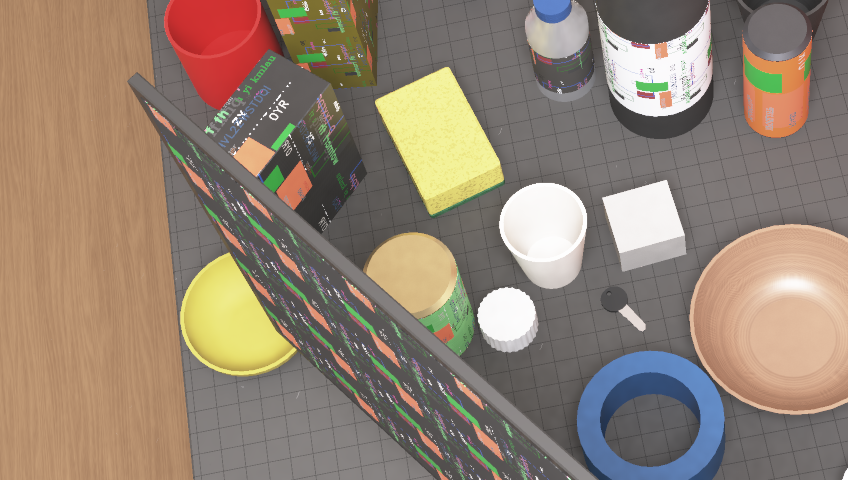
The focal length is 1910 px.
<question>Need depth of the box at pixel <292, 138> from the camera.</question>
<answer>1.48 metres</answer>
<question>Please give distance of the box at pixel <292, 138> from the cup at pixel <545, 233>.</question>
<answer>0.23 metres</answer>
<question>Say the depth of the can at pixel <776, 69>.</question>
<answer>1.48 metres</answer>
<question>What distance is the cup at pixel <545, 233> from the camera at?</question>
<answer>1.57 metres</answer>
<question>From this vantage point, how far off is the block at pixel <644, 225>?</question>
<answer>1.53 metres</answer>
<question>The spot at <523, 229> — depth?</question>
<answer>1.55 metres</answer>
<question>Estimate depth: the spot at <647, 391>.</question>
<answer>1.50 metres</answer>
